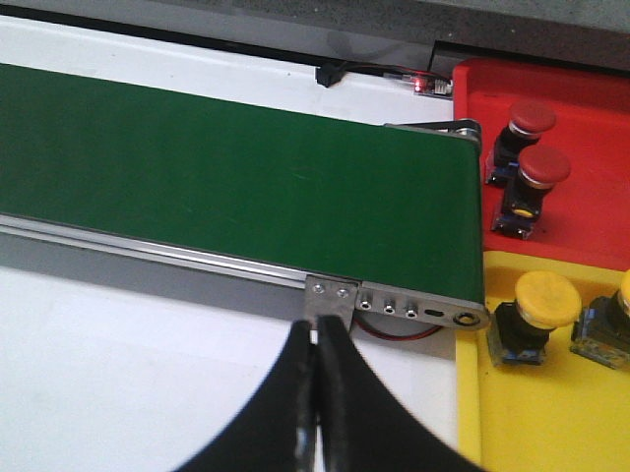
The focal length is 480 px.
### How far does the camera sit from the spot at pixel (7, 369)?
33 cm

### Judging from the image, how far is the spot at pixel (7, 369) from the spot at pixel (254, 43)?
42 cm

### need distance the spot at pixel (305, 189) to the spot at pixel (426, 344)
14 cm

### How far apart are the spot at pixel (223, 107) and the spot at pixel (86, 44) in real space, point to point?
27 cm

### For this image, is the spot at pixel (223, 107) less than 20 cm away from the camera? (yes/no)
No

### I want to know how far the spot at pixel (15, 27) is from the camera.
57 cm

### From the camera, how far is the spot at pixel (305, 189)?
35 cm

